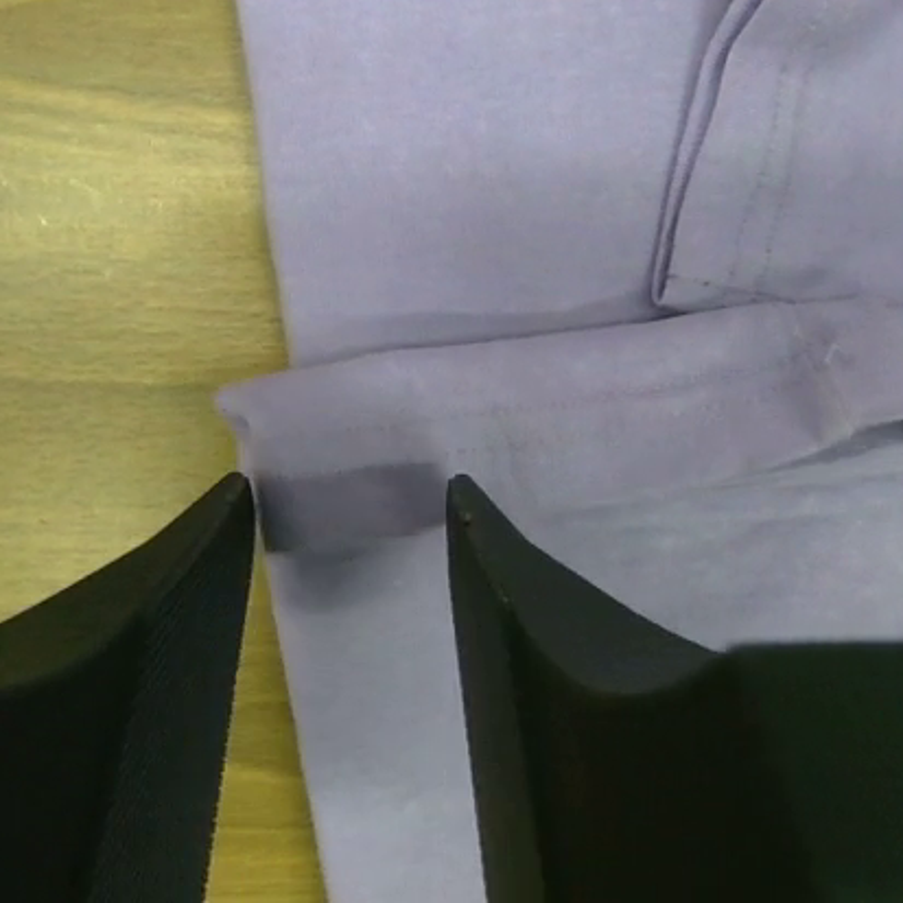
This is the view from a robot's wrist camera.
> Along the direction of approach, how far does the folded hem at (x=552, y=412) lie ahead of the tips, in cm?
1.9 centimeters.
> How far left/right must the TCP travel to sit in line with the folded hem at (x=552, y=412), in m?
Right: 0.039 meters.
